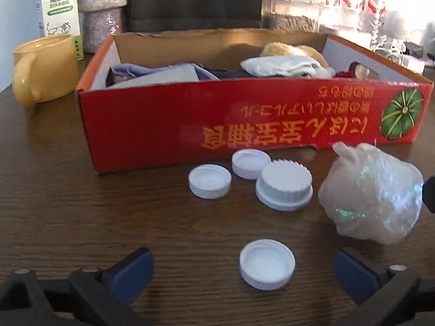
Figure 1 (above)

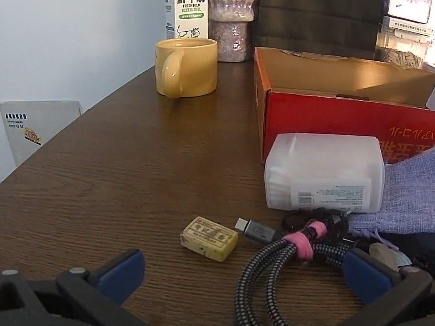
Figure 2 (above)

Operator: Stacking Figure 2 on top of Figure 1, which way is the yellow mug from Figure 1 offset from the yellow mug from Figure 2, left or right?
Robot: left
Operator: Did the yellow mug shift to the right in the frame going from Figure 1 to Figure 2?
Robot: yes
